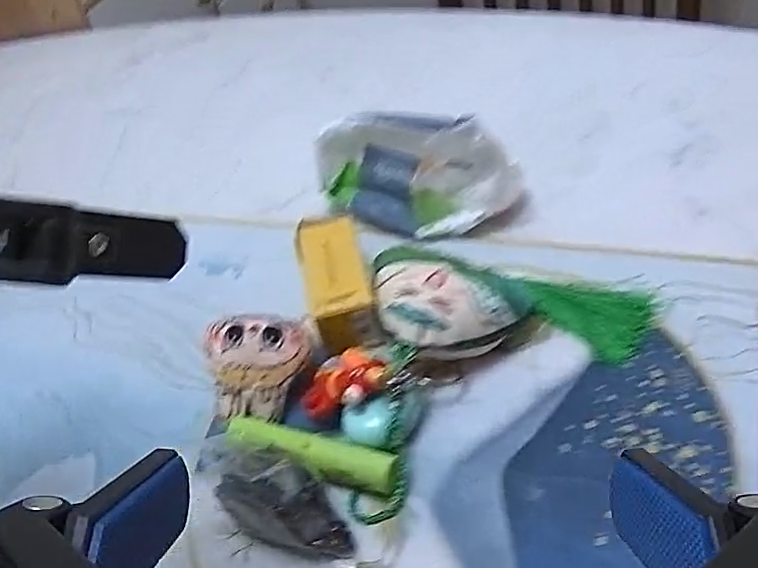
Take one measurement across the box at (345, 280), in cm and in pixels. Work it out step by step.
Real size ≈ 3.3 cm
Edge pixels: (304, 289), (370, 276)
Size in pixels = √((370 - 304)² + (289 - 276)²) = 67 px
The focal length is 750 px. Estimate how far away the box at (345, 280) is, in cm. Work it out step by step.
Distance from the camera = focal length · real size / size in pixels = 750 · 3.3 / 67 = 36.9 cm
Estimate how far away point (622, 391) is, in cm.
33.5
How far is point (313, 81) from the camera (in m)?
0.595
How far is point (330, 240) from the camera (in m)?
0.393
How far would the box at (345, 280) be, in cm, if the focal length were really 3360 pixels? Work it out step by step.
Distance from the camera = focal length · real size / size in pixels = 3360 · 3.3 / 67 = 165.5 cm
